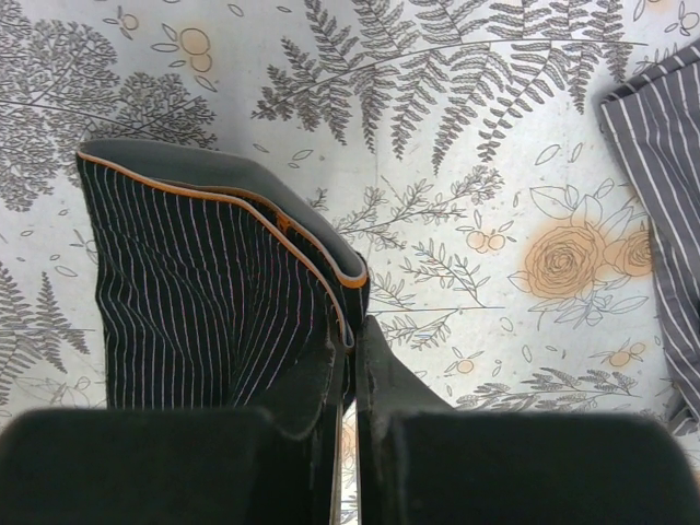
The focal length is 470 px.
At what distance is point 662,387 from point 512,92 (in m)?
0.204

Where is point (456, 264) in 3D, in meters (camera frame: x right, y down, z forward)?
(0.053, 0.001, 0.234)

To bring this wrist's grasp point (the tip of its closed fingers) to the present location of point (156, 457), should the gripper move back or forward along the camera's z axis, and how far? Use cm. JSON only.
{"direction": "back", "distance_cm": 11.7}

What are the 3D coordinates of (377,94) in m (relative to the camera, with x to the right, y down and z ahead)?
(0.012, -0.070, 0.197)

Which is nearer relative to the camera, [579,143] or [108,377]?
[579,143]

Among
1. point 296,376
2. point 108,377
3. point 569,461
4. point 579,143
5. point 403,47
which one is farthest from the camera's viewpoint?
point 108,377

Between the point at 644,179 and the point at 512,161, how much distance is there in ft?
0.187

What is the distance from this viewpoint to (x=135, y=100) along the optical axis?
0.194 metres

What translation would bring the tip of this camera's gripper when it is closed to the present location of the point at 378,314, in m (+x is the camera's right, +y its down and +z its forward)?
(0.015, 0.007, 0.096)

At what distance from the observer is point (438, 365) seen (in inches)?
10.31

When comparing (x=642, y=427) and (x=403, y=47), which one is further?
(x=403, y=47)

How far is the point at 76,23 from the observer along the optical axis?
18.1 centimetres

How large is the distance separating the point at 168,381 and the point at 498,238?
17.7 centimetres

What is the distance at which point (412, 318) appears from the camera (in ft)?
0.811

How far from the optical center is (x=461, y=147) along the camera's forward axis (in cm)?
20.9

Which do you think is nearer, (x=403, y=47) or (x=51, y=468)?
(x=51, y=468)

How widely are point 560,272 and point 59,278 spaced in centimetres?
24.8

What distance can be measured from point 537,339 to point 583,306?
30mm

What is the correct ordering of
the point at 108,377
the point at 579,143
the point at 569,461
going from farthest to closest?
the point at 108,377, the point at 579,143, the point at 569,461

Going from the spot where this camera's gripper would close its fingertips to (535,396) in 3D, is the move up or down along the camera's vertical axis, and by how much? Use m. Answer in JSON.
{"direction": "down", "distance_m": 0.059}

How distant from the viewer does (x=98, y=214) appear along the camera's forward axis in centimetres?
20.5

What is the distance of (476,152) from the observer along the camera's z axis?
0.689 ft

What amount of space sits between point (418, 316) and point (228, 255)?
104mm

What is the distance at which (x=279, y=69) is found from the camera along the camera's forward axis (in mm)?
191

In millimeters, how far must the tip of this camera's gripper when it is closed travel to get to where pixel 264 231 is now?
56

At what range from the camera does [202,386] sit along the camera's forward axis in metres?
0.230

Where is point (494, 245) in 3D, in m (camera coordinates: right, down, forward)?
(0.071, -0.008, 0.231)
